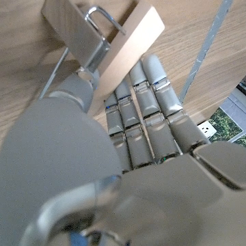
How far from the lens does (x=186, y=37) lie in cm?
15.6

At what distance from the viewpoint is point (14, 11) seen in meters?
0.081

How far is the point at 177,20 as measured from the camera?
13.5 cm

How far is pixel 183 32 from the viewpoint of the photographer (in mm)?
149
